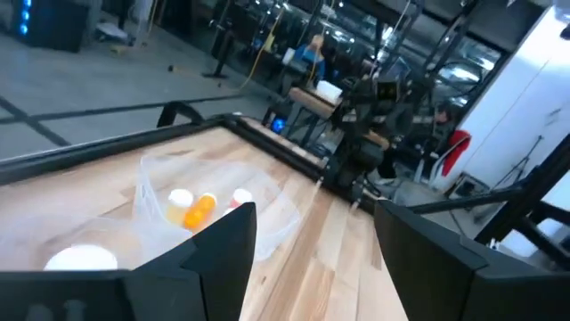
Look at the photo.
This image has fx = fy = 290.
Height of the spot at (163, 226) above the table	7.2 centimetres.
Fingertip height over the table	23.6 centimetres.
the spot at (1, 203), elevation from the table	0.0 centimetres.
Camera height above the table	28.8 centimetres.
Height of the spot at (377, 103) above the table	25.0 centimetres.
